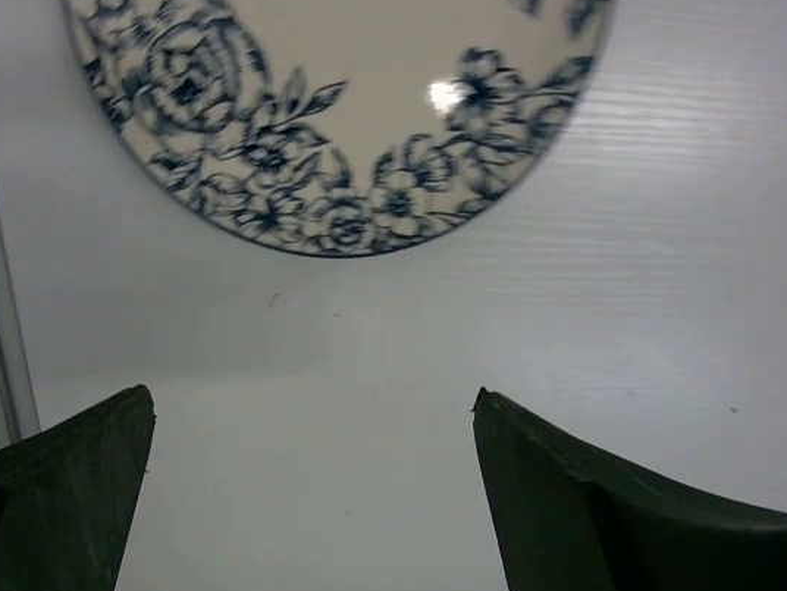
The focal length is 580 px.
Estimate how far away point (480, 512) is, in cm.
33.7
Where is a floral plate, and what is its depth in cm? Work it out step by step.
Pixel: (325, 116)
Edge pixels: (106, 117), (566, 117)
Size in pixels = 566 − 106 = 460 px
True size ≈ 19.4 cm
Distance from the camera = focal length × true size / size in pixels = 580 × 19.4 / 460 = 24.5 cm
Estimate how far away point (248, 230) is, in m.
0.256
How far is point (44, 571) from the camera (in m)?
0.094
